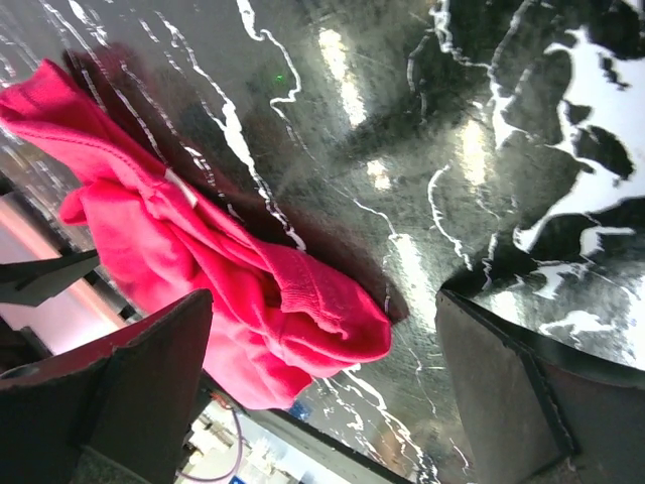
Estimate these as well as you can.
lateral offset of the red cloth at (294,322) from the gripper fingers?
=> Left: 1.4 centimeters
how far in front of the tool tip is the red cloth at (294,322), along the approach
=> 1.6 centimeters
